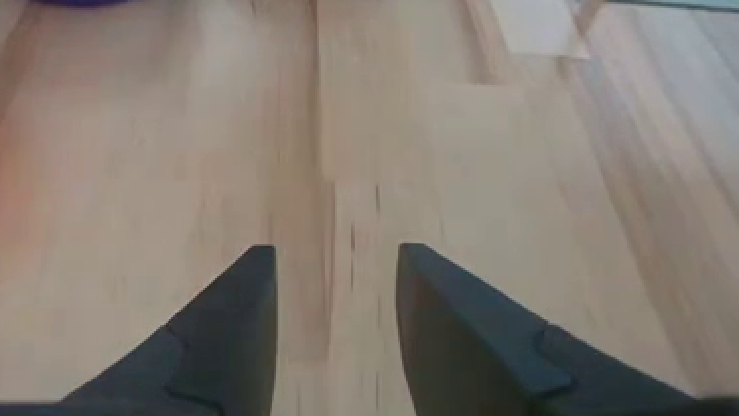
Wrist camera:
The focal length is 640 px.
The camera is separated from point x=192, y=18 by 0.290 m.
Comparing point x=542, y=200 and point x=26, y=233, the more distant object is point x=542, y=200.
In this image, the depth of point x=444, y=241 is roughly 0.232 m.
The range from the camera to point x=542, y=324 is 0.081 m.
